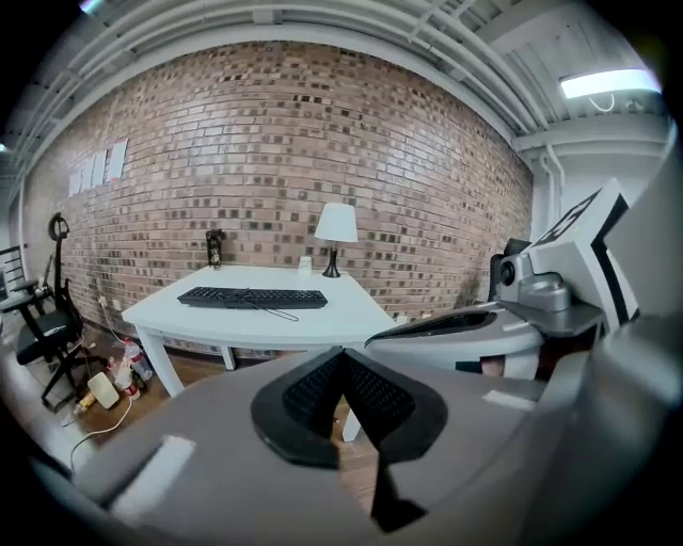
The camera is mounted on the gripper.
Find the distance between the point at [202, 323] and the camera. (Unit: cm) 31.3 centimeters
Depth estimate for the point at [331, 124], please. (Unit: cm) 73.4 centimeters
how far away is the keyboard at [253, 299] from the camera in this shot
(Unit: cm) 42.3 centimeters
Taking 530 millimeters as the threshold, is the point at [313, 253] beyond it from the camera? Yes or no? Yes
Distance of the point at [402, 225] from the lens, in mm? 988 millimeters
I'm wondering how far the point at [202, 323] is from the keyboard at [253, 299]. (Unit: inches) 5.9 inches
